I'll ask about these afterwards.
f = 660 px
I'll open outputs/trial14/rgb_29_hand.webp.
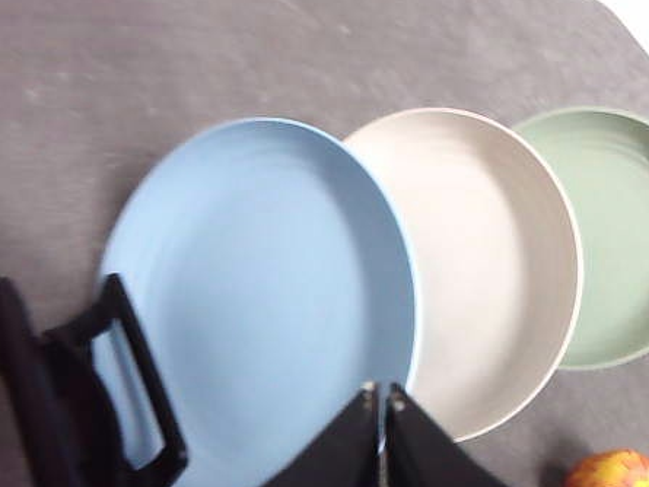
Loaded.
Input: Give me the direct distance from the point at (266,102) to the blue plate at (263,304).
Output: 11.7 inches
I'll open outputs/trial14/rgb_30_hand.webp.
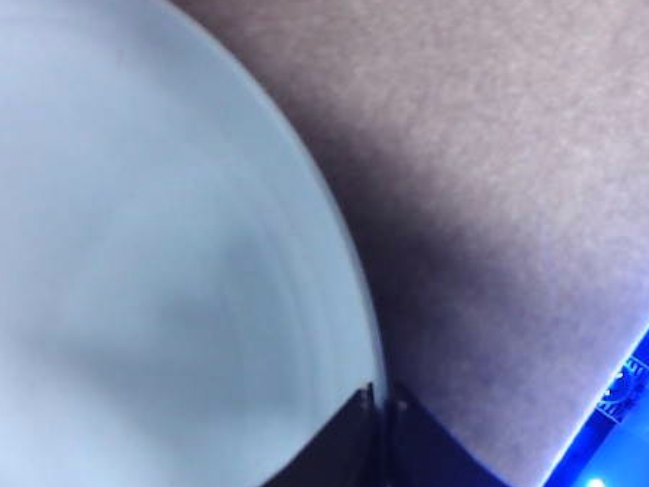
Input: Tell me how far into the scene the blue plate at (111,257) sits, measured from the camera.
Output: 7.0 inches
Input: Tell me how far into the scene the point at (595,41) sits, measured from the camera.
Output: 6.2 inches
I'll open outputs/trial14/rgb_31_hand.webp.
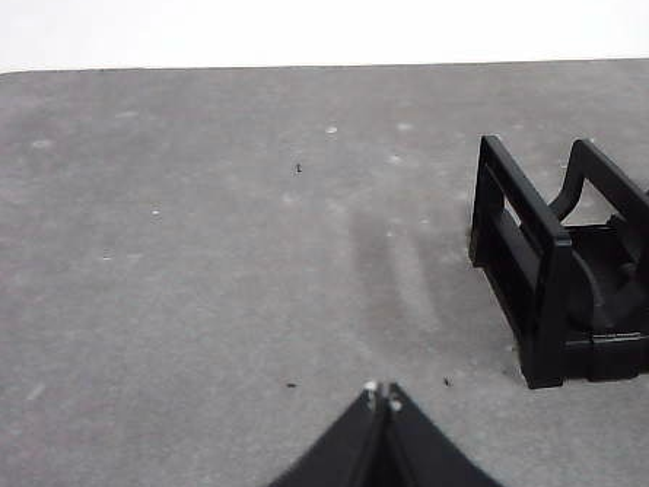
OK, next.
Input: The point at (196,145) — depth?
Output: 22.5 inches
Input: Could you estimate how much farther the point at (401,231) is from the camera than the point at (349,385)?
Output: 5.0 inches
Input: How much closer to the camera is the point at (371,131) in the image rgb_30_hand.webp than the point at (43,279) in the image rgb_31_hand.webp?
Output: 9.0 inches
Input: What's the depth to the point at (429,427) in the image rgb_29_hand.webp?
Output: 4.2 inches
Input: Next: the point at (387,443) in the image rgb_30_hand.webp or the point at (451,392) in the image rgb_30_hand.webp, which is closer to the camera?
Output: The point at (387,443) in the image rgb_30_hand.webp
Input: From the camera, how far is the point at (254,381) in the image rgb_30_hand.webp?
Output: 6.5 inches
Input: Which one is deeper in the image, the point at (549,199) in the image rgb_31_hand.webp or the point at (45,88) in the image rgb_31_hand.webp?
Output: The point at (45,88) in the image rgb_31_hand.webp
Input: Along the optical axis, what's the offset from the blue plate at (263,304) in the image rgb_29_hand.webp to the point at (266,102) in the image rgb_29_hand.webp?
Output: 9.9 inches
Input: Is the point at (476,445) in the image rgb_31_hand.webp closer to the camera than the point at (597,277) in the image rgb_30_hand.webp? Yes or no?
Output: No
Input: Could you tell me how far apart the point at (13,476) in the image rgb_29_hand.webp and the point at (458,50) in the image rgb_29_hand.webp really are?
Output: 24.9 inches
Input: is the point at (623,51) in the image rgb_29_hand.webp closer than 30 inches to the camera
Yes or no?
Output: No
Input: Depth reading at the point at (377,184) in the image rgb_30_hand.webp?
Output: 6.6 inches
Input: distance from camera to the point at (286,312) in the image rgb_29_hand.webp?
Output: 13.6 inches
